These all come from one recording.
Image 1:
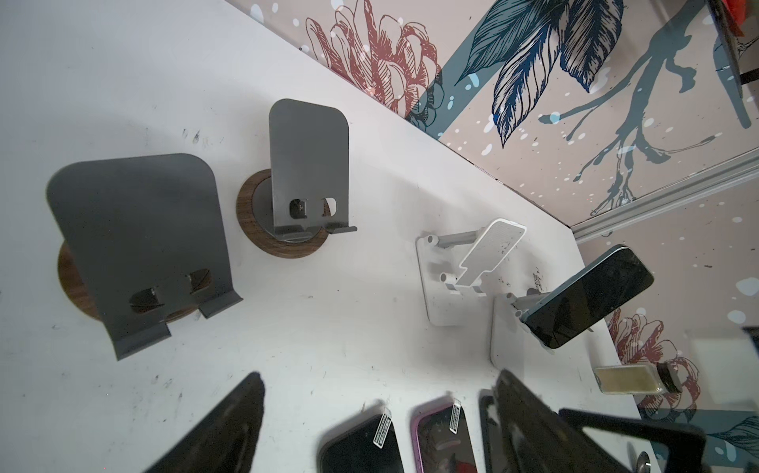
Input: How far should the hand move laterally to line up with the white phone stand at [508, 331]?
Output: 20 centimetres right.
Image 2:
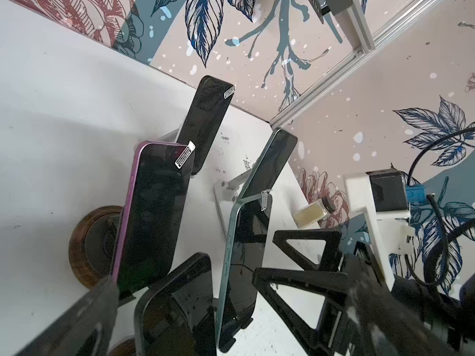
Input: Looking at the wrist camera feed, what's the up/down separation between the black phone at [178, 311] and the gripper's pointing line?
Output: 8 centimetres down.
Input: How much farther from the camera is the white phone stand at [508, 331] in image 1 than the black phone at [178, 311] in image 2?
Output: 23 centimetres.
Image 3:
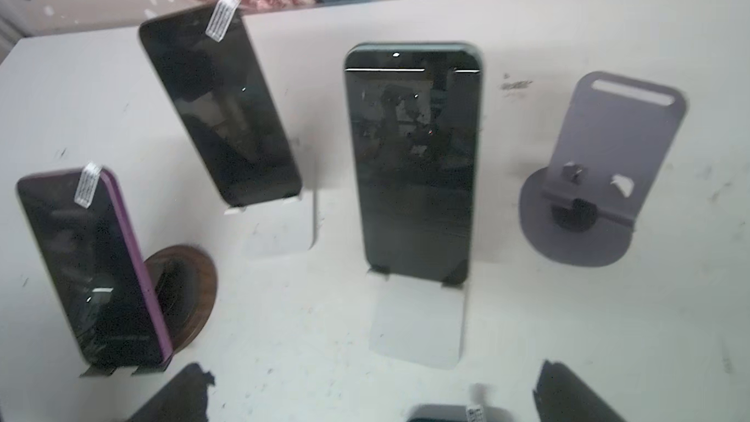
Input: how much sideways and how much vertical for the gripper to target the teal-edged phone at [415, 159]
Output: 2 centimetres right, then 0 centimetres up.
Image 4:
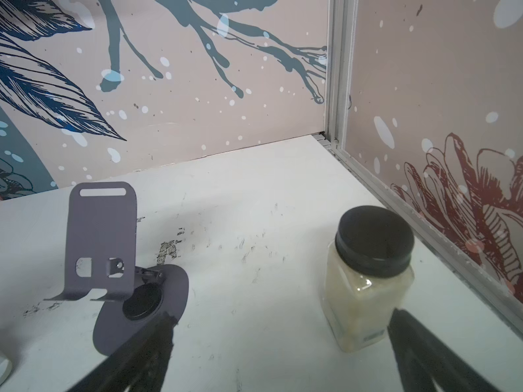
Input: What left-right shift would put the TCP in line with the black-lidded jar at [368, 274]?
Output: 4 centimetres right.
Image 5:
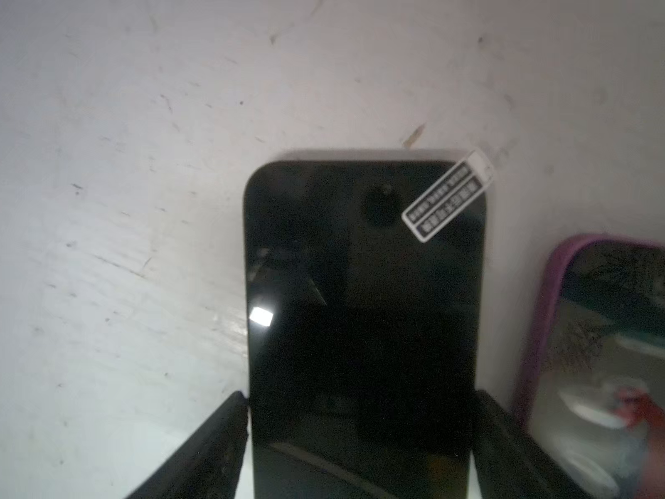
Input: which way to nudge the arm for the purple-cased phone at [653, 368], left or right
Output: Right.
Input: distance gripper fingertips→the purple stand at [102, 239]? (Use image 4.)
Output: Around 16 centimetres.
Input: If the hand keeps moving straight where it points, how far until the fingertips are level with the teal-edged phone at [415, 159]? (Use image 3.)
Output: Around 13 centimetres.
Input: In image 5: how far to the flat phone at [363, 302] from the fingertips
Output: Around 4 centimetres.
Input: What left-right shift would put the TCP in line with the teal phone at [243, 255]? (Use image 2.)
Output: 1 centimetre right.
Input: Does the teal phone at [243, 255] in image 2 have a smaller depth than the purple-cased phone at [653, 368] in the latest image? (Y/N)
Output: N.
